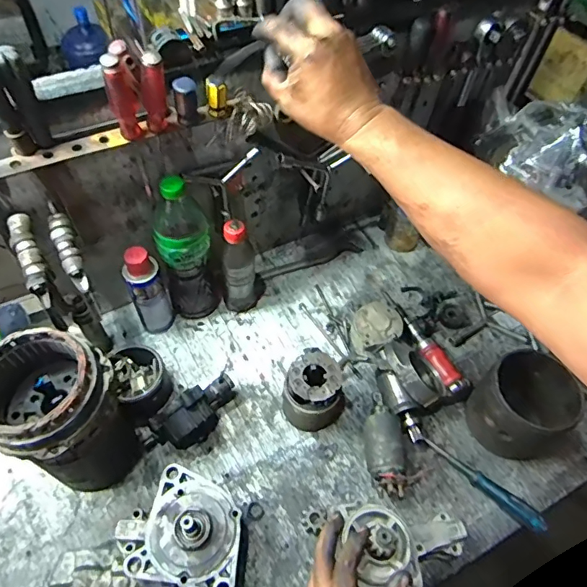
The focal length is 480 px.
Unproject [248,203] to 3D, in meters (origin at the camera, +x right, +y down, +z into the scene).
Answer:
(-0.073, -0.146, 0.778)

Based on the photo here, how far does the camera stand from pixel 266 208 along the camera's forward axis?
80.7 centimetres

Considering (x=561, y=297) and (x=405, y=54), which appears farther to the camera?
(x=405, y=54)

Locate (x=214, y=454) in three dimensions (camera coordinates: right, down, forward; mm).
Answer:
(-112, 229, 681)

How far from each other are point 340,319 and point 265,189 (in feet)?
0.820

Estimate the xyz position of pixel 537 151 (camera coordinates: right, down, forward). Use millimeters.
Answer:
(404, -235, 795)

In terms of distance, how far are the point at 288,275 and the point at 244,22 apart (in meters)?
0.437

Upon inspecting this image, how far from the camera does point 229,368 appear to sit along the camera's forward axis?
2.483 feet

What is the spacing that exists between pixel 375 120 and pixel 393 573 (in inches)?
18.68

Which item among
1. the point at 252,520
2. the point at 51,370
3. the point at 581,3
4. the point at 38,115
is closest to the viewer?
the point at 38,115

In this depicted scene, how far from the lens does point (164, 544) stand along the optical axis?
0.550 m

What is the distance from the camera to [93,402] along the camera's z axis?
1.658 ft

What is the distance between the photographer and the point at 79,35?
2.315 metres

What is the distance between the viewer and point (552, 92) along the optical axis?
5.311ft

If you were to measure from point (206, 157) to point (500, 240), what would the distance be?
1.344ft

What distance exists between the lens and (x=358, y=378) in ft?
2.487

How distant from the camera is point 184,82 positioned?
1.701 feet

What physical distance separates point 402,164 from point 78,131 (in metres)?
0.356

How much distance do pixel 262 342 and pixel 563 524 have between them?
3.989 ft

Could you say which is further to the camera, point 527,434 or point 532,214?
point 527,434

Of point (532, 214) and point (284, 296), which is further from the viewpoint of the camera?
point (284, 296)

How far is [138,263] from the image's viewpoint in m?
0.663

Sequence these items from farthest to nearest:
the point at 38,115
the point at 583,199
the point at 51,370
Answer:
1. the point at 583,199
2. the point at 51,370
3. the point at 38,115
